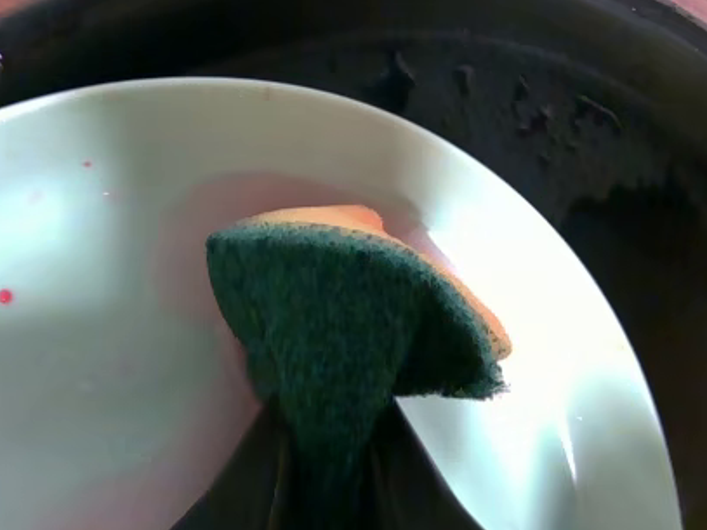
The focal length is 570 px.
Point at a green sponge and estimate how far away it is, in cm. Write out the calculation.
Position in the image: (362, 329)
Endpoints: (255, 389), (480, 304)
Apparent size = √((480 - 255)² + (389 - 304)²) = 241 px
True size ≈ 3.7 cm
Depth = focal length · true size / apparent size = 570 · 3.7 / 241 = 8.8 cm
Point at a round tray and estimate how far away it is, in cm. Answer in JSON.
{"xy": [466, 28], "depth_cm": 13.9}
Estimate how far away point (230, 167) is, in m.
0.109
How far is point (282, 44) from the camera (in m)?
0.122
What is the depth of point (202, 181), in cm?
10.8
